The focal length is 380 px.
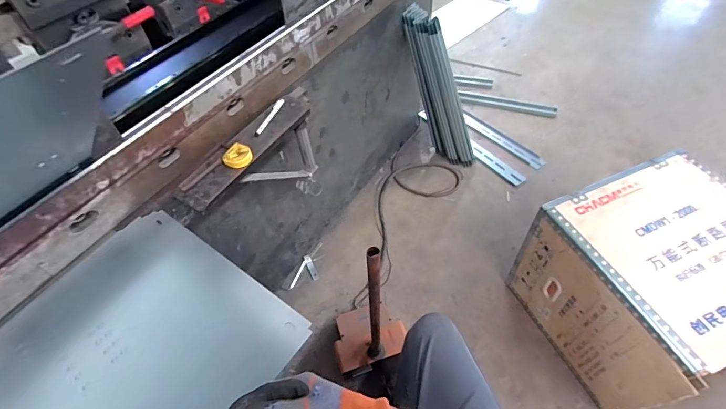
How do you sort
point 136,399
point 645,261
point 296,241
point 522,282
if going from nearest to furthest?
point 136,399
point 645,261
point 522,282
point 296,241

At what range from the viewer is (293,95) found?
1082 millimetres

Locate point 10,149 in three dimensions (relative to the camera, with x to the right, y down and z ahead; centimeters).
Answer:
(-57.9, -9.0, 62.6)

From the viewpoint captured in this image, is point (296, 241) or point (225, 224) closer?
point (225, 224)

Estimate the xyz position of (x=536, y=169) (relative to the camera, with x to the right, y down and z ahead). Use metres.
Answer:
(0.853, -0.172, 1.879)

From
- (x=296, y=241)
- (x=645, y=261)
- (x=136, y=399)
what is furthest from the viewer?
(x=296, y=241)

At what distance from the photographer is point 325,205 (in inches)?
60.03

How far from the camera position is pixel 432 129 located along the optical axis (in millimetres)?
1877

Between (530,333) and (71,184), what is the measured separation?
4.446 ft

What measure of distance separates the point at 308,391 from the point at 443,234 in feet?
4.204

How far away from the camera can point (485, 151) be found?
2.010m

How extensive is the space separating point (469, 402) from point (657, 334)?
52.2cm

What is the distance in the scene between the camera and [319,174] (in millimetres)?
1429

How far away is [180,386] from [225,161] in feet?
1.743

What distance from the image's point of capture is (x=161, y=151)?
0.797 metres

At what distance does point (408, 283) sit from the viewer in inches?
56.51

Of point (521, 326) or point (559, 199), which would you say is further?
point (521, 326)

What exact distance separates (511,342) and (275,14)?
1.339 metres

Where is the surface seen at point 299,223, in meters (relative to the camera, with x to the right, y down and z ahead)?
(-0.237, 0.072, 1.428)

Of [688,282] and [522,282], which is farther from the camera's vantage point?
[522,282]

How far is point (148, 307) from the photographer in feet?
2.778

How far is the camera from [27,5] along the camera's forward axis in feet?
1.742

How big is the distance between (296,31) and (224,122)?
1.042 feet
